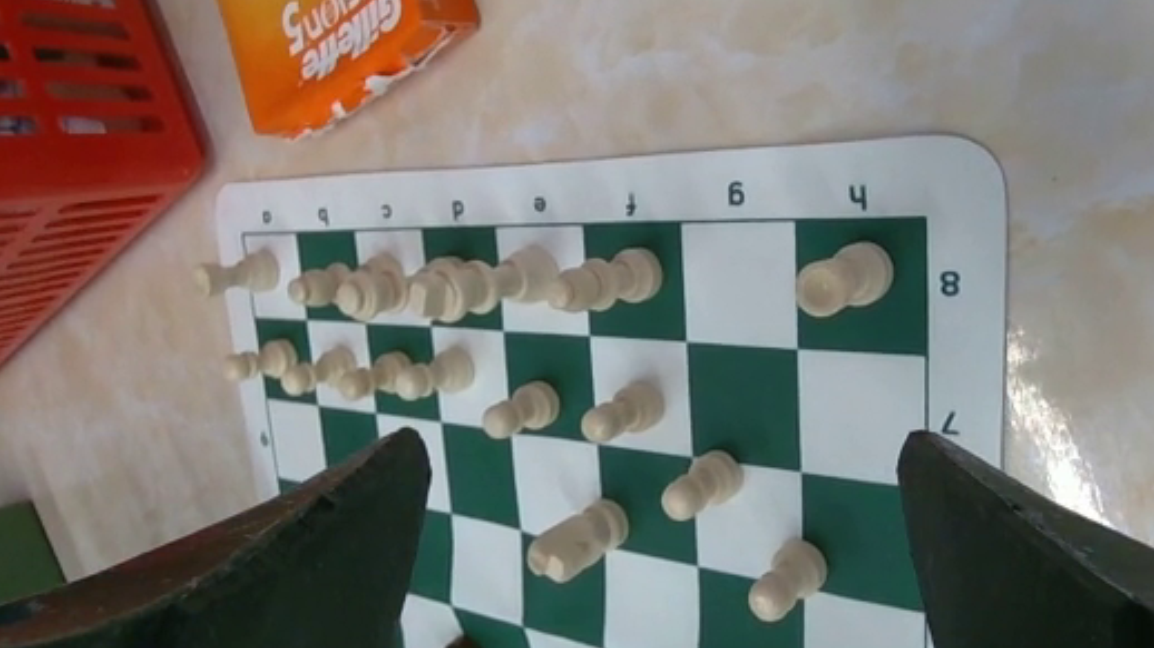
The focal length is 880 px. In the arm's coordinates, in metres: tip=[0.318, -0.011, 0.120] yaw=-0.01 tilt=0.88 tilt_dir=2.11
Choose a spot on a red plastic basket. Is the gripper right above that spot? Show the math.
Red plastic basket: pixel (90, 141)
Going straight down, the gripper lands at: (876, 356)
Gap right in the picture ≈ -0.291 m
Gap up in the picture ≈ 0.061 m
Picture right, in the arm's axes = (cos(yaw), sin(yaw)) = (cos(-0.01), sin(-0.01)) = (1.000, -0.010)
Picture up, in the arm's axes = (-sin(yaw), cos(yaw)) = (0.010, 1.000)
Move = gap right × picture right + gap up × picture up = -0.291 × (1.000, -0.010) + 0.061 × (0.010, 1.000) = (-0.290, 0.064) m
Goal = tip + move = (0.318, -0.011) + (-0.290, 0.064) = (0.028, 0.053) m
Distance to move = √((-0.290)² + 0.064²) = 0.297 m
Lined up (within 0.02 m)? 0.297 ≥ 0.02, so no
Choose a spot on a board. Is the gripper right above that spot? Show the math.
Board: pixel (812, 401)
Going straight down, the gripper lands at: (876, 356)
Gap right in the picture ≈ -0.019 m
Gap up in the picture ≈ -0.015 m
Picture right, in the arm's axes = (cos(yaw), sin(yaw)) = (cos(-0.01), sin(-0.01)) = (1.000, -0.010)
Picture up, in the arm's axes = (-sin(yaw), cos(yaw)) = (0.010, 1.000)
Move = gap right × picture right + gap up × picture up = -0.019 × (1.000, -0.010) + (-0.015) × (0.010, 1.000) = (-0.019, -0.015) m
Goal = tip + move = (0.318, -0.011) + (-0.019, -0.015) = (0.299, -0.026) m
Distance to move = √((-0.019)² + (-0.015)²) = 0.024 m
Lined up (within 0.02 m)? 0.024 ≥ 0.02, so no
